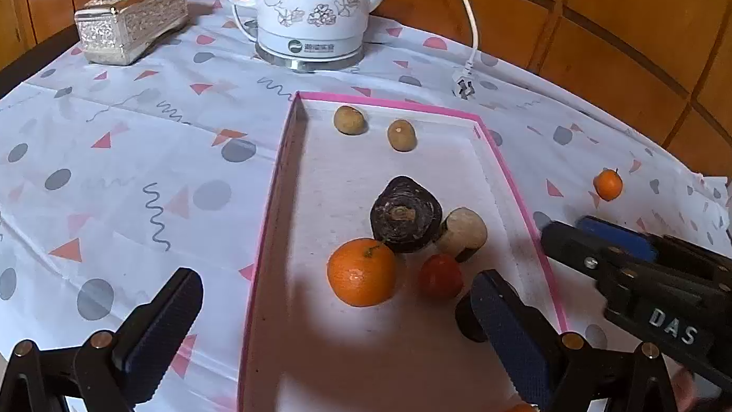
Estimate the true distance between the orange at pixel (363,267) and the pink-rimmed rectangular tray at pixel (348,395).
Looks like 0.073 m.

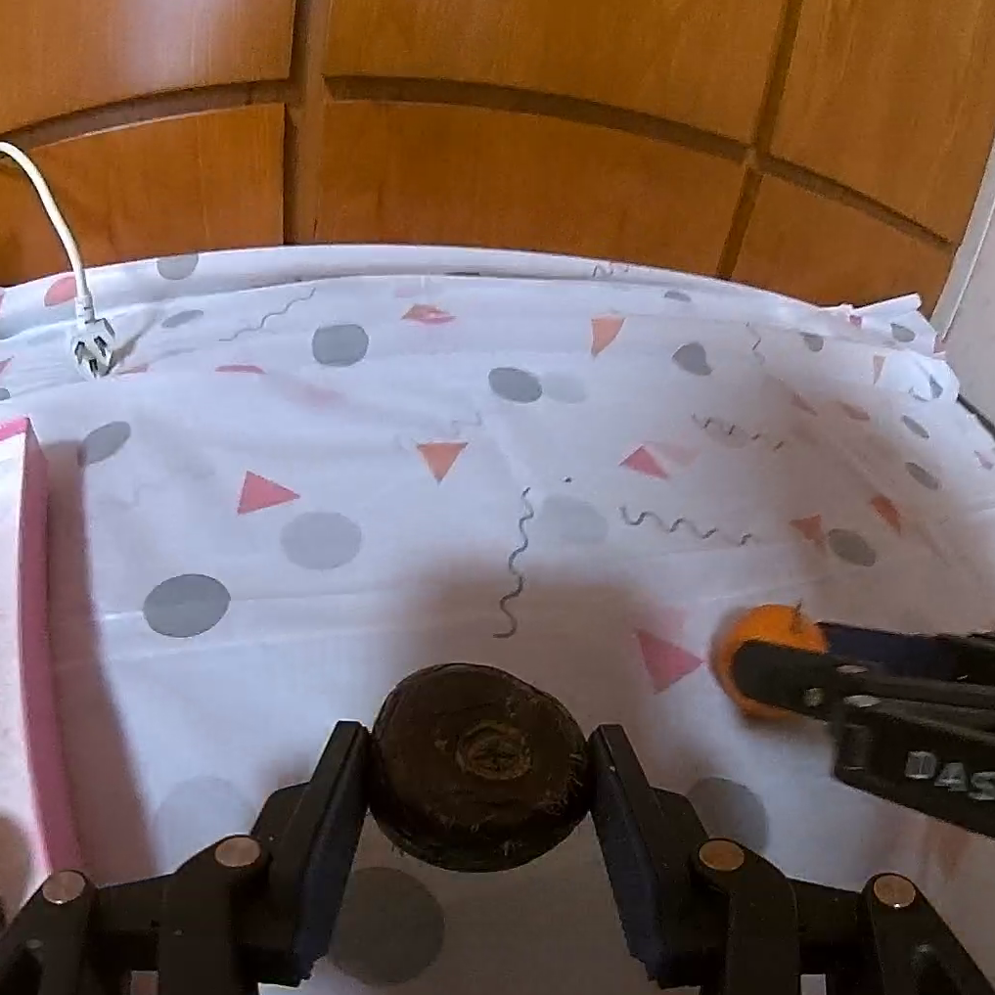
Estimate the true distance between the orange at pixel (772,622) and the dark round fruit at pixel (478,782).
Looks like 0.129 m.

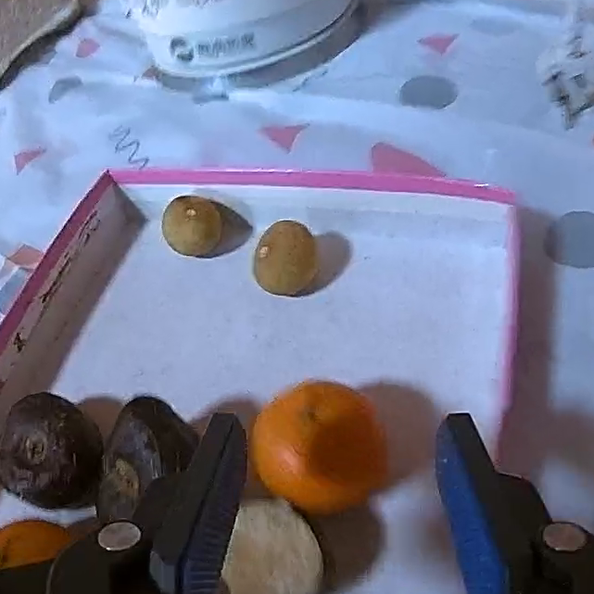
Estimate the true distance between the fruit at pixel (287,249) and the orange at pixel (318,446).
Looks like 0.085 m.

